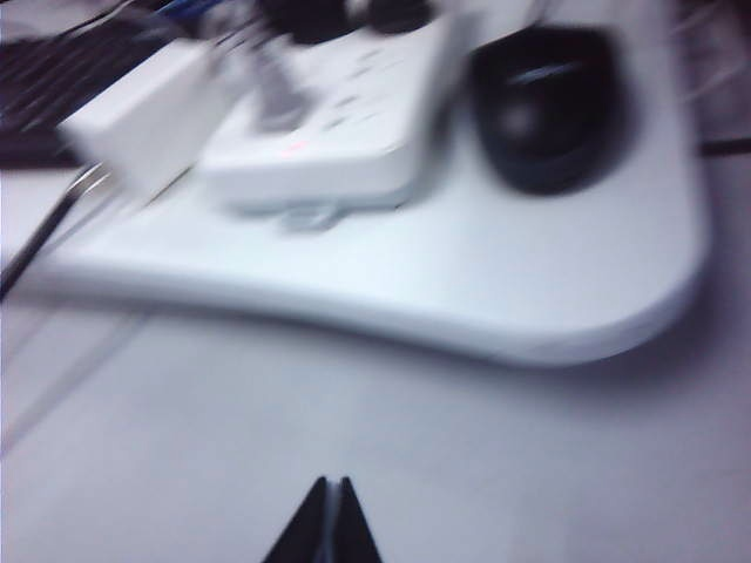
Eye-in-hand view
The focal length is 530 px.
Query: camera to the black mouse distance pls
Tell me briefly.
Result: Depth: 19.4 cm.
Query: Width across the black mouse, please. Tell me briefly.
Result: I'd say 5.2 cm.
